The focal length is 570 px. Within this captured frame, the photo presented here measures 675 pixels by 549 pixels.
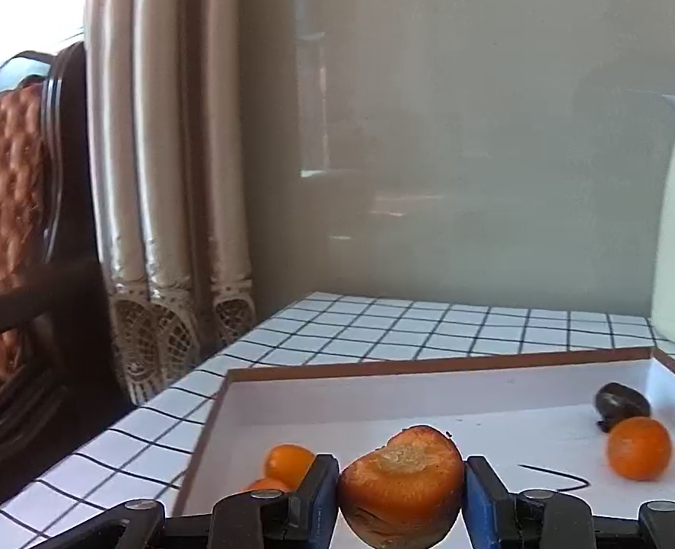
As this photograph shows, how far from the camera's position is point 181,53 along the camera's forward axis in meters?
0.687

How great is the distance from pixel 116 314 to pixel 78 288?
0.239ft

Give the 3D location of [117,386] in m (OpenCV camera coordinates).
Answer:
(-0.342, 0.164, 0.819)

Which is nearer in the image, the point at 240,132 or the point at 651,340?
the point at 651,340

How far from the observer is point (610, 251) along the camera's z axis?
25.10 inches

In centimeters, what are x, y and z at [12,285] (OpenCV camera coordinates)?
(-43.3, 0.5, 66.8)

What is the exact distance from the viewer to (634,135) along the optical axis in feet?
1.966

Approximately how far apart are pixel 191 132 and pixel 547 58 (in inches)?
17.97

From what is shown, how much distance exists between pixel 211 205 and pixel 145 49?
8.89 inches

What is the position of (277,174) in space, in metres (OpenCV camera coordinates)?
(-0.085, -0.140, 0.790)

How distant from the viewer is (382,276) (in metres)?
0.761

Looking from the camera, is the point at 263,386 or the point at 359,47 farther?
the point at 359,47

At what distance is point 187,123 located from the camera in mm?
714

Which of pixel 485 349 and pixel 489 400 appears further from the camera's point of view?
pixel 485 349

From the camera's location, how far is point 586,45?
599 millimetres

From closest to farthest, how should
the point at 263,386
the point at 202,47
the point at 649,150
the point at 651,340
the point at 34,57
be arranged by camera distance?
the point at 263,386
the point at 651,340
the point at 649,150
the point at 202,47
the point at 34,57

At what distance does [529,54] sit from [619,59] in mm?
110

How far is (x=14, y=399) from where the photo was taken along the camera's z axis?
27.99 inches

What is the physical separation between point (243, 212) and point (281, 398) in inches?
15.86

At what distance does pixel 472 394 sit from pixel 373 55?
0.481 meters

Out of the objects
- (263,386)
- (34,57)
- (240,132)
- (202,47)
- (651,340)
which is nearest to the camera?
(263,386)

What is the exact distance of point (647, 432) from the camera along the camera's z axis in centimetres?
30.2

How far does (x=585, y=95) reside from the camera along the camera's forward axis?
61.3cm
